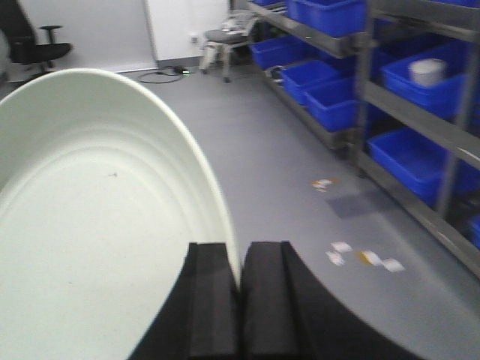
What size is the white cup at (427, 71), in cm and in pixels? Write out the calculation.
True span ~ 12.6 cm
Edge pixels: (427, 58), (427, 86)
Span in pixels = 86 - 58 = 28 px
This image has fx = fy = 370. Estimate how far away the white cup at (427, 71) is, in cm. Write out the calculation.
Depth = focal length * true span / span in pixels = 370 * 12.6 / 28 = 166.5 cm
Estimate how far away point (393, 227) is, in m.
1.658
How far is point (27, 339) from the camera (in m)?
0.185
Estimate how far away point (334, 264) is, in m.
1.504
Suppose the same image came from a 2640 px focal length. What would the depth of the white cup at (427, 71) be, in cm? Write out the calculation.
Depth = focal length * true span / span in pixels = 2640 * 12.6 / 28 = 1188.0 cm
